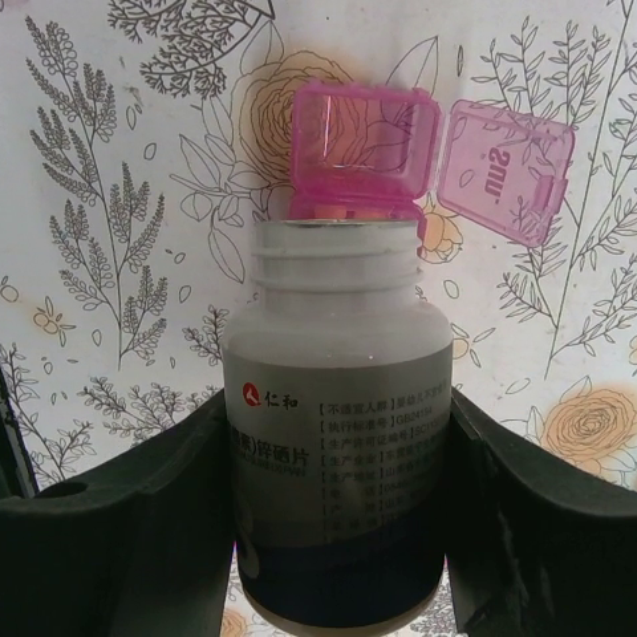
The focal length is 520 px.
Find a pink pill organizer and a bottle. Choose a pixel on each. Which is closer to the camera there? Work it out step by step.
Pink pill organizer: pixel (365, 142), depth ≈ 15.0 cm
Bottle: pixel (339, 361), depth ≈ 9.2 cm
Depths: 9.2 < 15.0
Closer to the camera: bottle
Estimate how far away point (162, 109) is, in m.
0.15
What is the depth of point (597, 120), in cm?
16.0
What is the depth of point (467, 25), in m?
0.14
